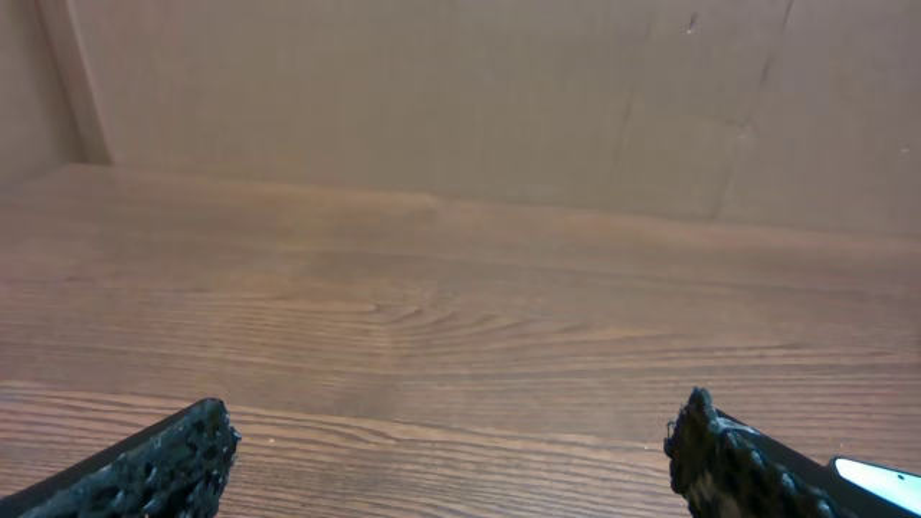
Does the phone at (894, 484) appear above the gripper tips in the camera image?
no

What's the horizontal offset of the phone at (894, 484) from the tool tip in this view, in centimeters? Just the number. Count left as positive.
-25.8

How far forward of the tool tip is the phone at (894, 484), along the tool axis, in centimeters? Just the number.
11.9

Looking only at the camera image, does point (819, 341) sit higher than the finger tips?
yes

